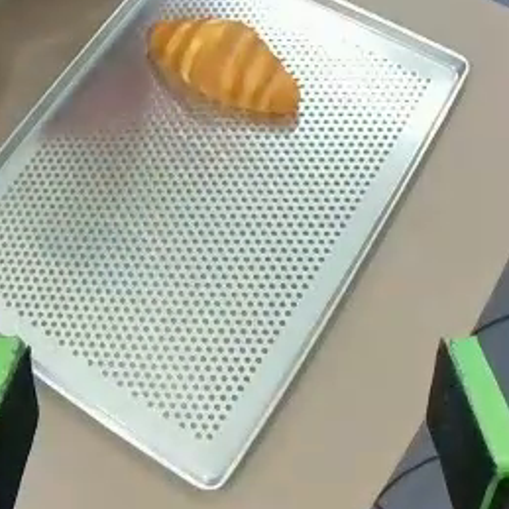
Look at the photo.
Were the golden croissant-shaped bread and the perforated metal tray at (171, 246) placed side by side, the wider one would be the perforated metal tray.
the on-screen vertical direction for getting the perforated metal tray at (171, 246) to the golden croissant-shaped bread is up
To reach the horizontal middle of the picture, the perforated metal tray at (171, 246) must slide right.
